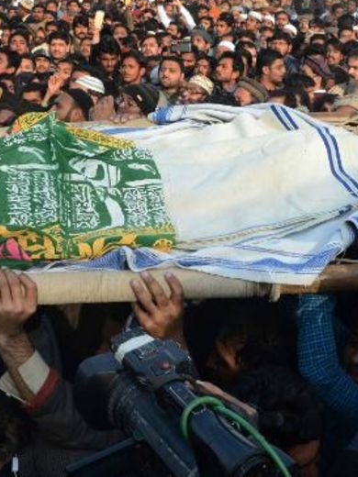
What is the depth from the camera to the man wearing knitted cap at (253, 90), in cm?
607.4
